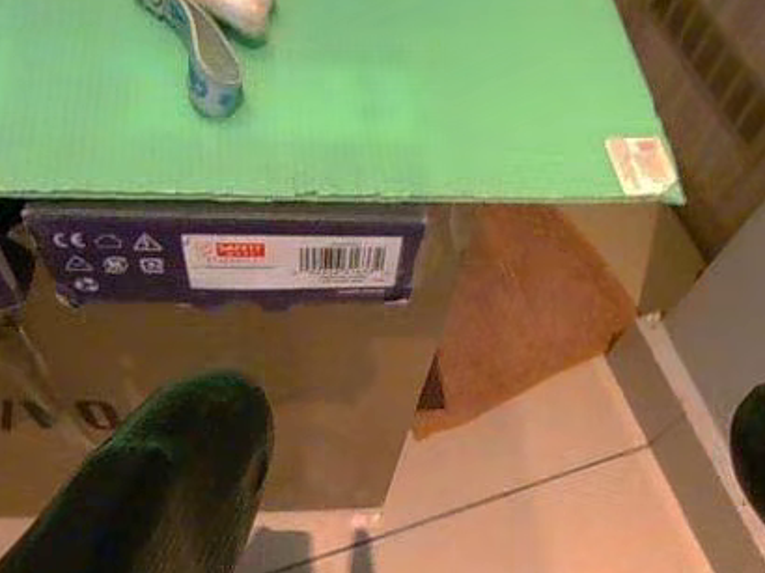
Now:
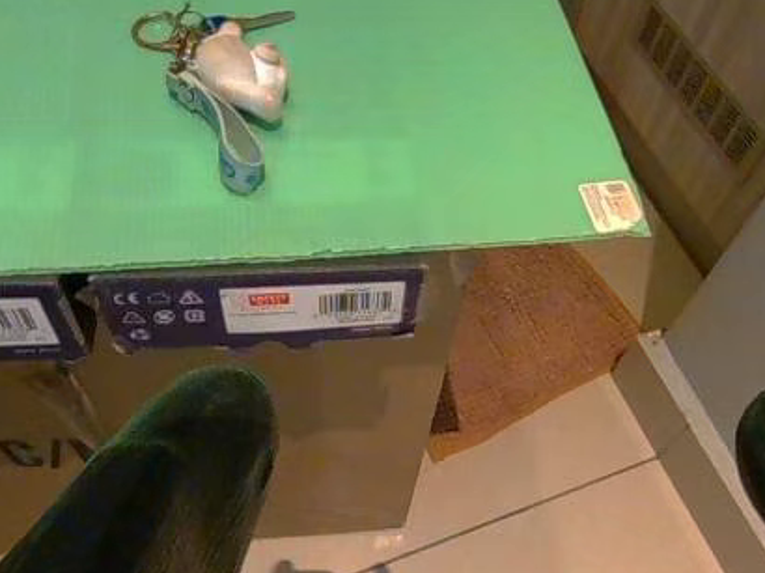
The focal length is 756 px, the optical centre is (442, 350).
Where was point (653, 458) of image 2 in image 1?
[645, 446]
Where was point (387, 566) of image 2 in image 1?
[364, 546]
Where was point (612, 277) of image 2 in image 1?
[611, 255]
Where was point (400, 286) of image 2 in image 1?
[395, 242]
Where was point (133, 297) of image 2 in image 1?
[77, 239]
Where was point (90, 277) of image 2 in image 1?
[24, 209]
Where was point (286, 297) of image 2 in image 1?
[261, 249]
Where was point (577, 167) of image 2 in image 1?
[603, 118]
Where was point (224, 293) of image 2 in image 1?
[188, 240]
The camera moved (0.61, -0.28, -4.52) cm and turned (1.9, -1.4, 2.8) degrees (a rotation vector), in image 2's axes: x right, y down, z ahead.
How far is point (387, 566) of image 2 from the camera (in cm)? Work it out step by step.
Same point in image 1: (364, 546)
Lens distortion: small
Without the rotation = (364, 546) rotated by (-1.9, 1.4, -2.8) degrees = (392, 576)
Disparity in y = 576 - 566 = 10 px
Pixels from centre = 576 - 350 = 226 px
Depth = (focal length · move down - pixels from centre · move ahead) / disparity = (756 · (-0.28) - 226 · (-4.52)) / 10 = (-211.68 - (-1021.52)) / 10 = 809.84 / 10 = 81.0 cm
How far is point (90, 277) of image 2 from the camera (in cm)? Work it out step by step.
Same point in image 1: (24, 209)
Lens distortion: small
Without the rotation = (24, 209) rotated by (-1.9, 1.4, -2.8) degrees = (44, 256)
Disparity in x = 44 - 90 = -46 px
Pixels from centre = 44 - 442 = -398 px
Depth = (focal length · move right - pixels from centre · move ahead) / disparity = (756 · 0.61 - (-398) · (-4.52)) / (-46) = (461.16 - 1798.96) / (-46) = -1337.8 / (-46) = 29.1 cm
